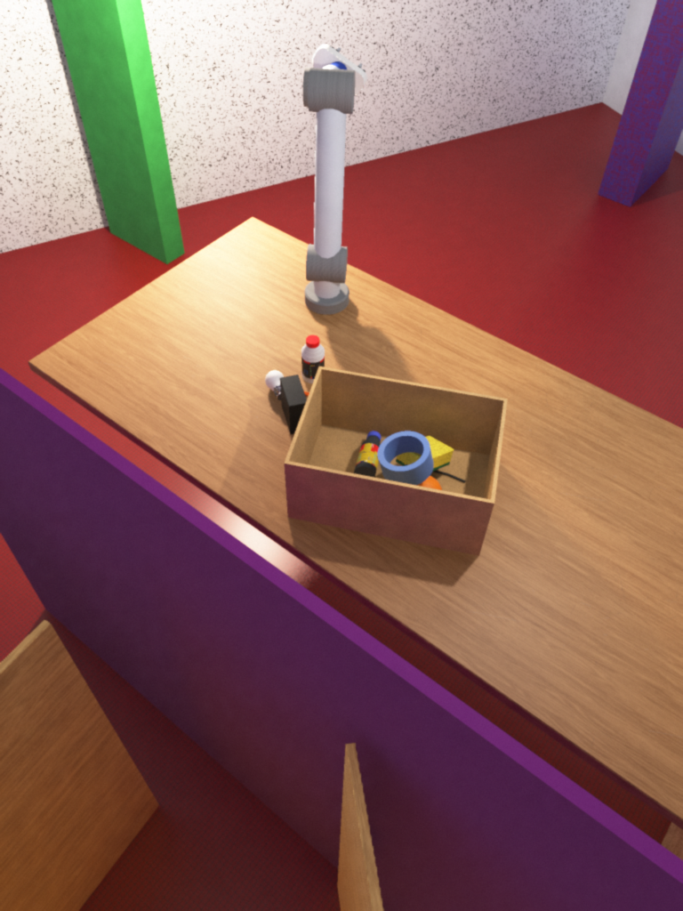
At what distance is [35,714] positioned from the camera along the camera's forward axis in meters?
1.265

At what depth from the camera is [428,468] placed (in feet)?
4.630

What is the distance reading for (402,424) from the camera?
5.243ft

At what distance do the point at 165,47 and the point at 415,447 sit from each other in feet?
8.362

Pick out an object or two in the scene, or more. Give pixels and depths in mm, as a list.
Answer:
- bottle (368,455): 1528 mm
- bulb (274,382): 1690 mm

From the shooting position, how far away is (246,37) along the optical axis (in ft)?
10.771

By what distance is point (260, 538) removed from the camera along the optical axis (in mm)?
2492

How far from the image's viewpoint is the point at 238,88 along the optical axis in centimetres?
342.5

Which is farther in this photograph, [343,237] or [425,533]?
[343,237]

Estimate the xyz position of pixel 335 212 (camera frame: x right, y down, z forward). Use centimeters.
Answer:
(-1.3, -55.8, 173.9)

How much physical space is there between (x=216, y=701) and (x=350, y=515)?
0.506 meters

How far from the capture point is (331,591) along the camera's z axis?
93.36 inches

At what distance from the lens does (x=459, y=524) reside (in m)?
1.390

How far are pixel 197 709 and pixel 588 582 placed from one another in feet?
3.075

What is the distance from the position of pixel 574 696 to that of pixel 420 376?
789 mm

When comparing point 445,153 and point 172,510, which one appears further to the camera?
point 445,153

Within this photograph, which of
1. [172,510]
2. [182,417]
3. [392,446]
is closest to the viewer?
[172,510]

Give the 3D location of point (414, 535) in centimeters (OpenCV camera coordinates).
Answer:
(14.0, 15.2, 144.8)
